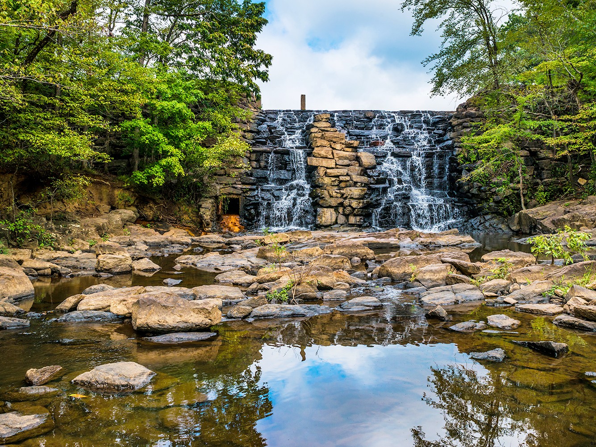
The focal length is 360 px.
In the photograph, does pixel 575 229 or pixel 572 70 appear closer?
pixel 575 229

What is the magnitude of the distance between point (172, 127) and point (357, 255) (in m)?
10.9

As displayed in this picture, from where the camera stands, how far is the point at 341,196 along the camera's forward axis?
2057 cm

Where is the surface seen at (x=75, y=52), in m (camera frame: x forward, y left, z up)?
(10.97, 6.73, 5.18)

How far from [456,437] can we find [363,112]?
1156 inches

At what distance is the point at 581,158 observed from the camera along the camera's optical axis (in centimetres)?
1913

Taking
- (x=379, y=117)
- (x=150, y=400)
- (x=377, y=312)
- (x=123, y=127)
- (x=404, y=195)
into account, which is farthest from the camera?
(x=379, y=117)

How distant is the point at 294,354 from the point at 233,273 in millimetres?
4381

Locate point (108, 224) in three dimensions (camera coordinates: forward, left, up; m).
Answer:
(14.32, 7.48, -0.05)

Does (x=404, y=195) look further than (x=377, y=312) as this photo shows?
Yes

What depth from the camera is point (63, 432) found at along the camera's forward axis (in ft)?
8.26

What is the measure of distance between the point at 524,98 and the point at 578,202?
5.30m

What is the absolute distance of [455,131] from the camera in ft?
77.5

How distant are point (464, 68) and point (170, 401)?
25323 mm

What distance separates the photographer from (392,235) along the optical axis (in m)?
15.2

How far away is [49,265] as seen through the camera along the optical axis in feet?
30.0

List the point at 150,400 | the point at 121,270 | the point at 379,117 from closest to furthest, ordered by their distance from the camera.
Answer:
the point at 150,400 → the point at 121,270 → the point at 379,117

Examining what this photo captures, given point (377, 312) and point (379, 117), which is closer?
point (377, 312)

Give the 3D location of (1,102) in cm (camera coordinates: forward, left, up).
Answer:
(972, 789, 324)

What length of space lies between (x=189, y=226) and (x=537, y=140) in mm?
20246

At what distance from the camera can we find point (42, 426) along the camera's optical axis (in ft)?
8.45

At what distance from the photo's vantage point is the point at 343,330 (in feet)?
15.9

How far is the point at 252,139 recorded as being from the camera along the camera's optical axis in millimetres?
24721
